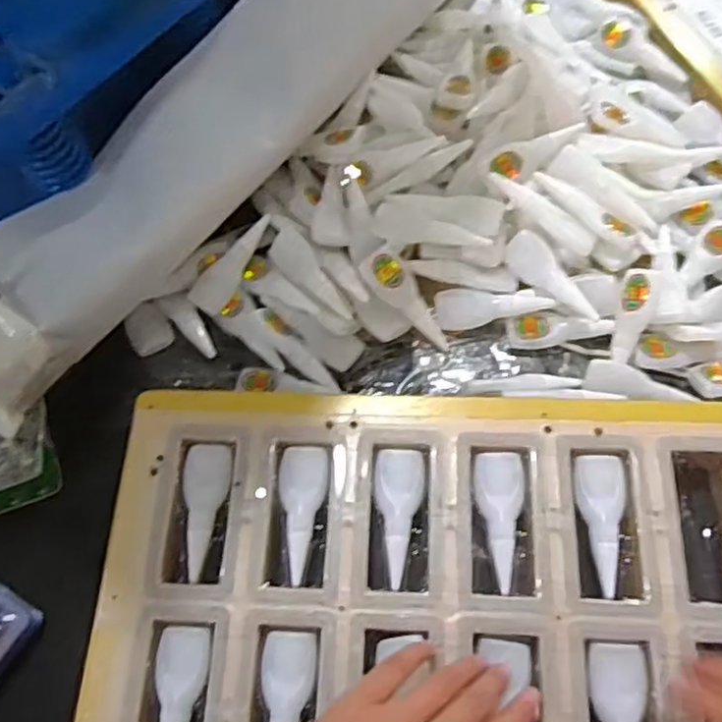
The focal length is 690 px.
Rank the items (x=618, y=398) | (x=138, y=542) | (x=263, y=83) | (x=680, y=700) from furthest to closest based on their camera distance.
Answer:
(x=263, y=83), (x=618, y=398), (x=138, y=542), (x=680, y=700)

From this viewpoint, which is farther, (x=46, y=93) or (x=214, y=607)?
(x=46, y=93)

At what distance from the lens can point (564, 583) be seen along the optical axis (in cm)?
39.4

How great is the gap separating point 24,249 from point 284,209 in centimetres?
19.5

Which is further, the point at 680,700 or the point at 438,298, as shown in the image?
the point at 438,298

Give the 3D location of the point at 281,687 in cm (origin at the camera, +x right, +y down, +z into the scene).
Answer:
(-4.5, 18.5, 37.9)

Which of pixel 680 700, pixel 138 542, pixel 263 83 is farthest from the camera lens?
pixel 263 83

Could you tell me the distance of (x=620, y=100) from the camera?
571mm

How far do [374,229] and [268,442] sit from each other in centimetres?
17.9

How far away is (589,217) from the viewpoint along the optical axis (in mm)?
494

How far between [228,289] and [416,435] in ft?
0.631

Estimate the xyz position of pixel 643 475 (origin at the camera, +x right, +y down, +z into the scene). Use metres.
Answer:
(0.175, 0.072, 0.422)

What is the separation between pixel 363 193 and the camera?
20.88 inches

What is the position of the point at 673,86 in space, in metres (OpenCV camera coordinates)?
(0.253, -0.220, 0.579)

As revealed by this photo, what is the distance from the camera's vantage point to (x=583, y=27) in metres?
0.625

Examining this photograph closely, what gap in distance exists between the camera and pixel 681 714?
1.176 ft

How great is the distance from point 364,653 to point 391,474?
108 mm

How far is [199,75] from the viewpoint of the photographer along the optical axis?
0.506 m

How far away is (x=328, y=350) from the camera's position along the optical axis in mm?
504

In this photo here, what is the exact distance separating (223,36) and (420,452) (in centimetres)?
32.6

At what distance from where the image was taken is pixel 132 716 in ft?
1.224

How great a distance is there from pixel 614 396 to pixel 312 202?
0.876 ft

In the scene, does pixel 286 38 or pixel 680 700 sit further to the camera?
pixel 286 38
